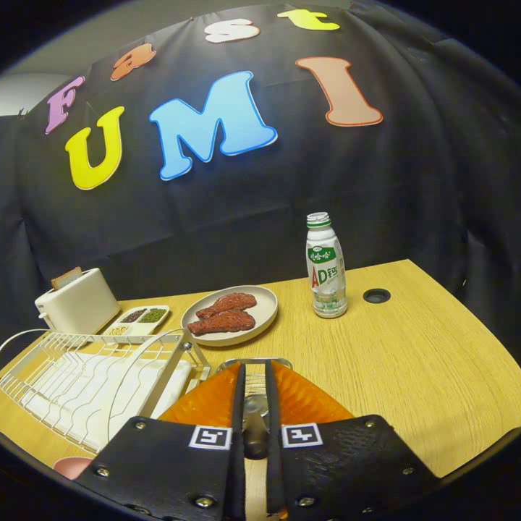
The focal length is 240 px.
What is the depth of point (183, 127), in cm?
49.2
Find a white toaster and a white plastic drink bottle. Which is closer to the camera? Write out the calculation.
White toaster: at (77, 309), depth ≈ 45.2 cm
White plastic drink bottle: at (327, 268), depth ≈ 34.4 cm
Compare the depths: 34.4 < 45.2
Answer: white plastic drink bottle
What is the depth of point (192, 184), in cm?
55.4
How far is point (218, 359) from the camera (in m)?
0.346
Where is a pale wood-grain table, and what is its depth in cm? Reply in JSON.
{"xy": [422, 375], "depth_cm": 20.4}
